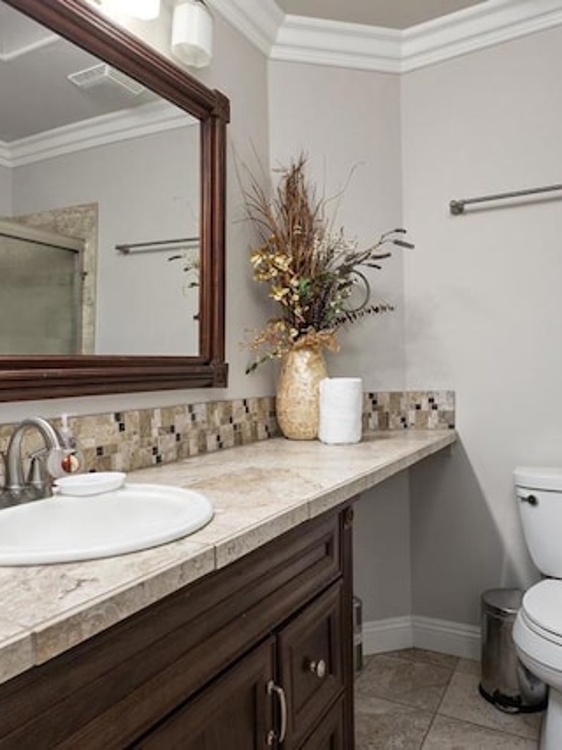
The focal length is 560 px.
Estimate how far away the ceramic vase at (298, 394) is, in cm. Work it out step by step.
Edge pixels: (306, 348), (292, 440)
Actual size: about 31.4 cm
Apparent size = sqrt((306 - 292)^2 + (440 - 348)^2) = 93 px
Distance from the camera = focal length * actual size / apparent size = 560 * 31.4 / 93 = 189.1 cm
